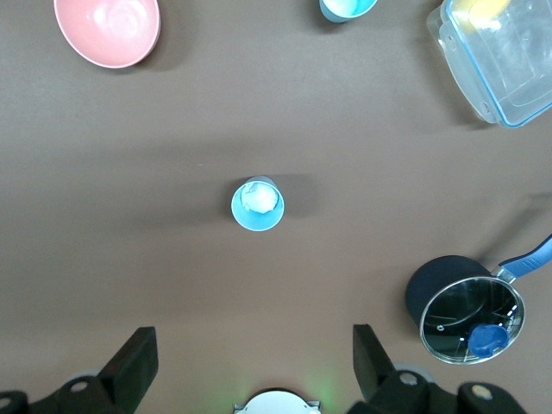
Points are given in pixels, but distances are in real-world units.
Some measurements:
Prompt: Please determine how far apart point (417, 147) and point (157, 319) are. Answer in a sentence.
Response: The vector from point (417, 147) to point (157, 319) has a length of 56.5cm.

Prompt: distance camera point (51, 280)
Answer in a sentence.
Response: The estimated depth of point (51, 280) from the camera is 61.7cm.

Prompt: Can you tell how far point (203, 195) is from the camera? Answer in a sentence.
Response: The estimated depth of point (203, 195) from the camera is 56.5cm.

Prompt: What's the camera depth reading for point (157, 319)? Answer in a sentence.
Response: Point (157, 319) is at a depth of 64.3cm.

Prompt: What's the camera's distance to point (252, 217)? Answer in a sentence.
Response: Point (252, 217) has a depth from the camera of 53.2cm.

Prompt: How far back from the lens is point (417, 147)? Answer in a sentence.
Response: Looking through the camera, point (417, 147) is about 53.8cm away.

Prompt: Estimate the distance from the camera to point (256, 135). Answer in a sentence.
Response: Measured from the camera, point (256, 135) is 53.4cm away.

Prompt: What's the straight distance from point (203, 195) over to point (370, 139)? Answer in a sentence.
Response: A straight line from point (203, 195) to point (370, 139) would be 28.9cm long.

